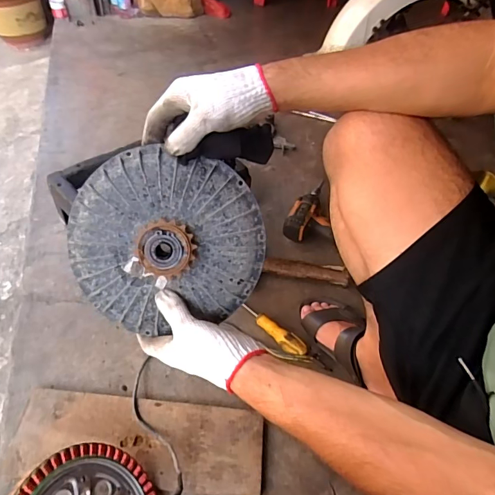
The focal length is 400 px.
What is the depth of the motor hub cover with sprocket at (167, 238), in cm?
43.7
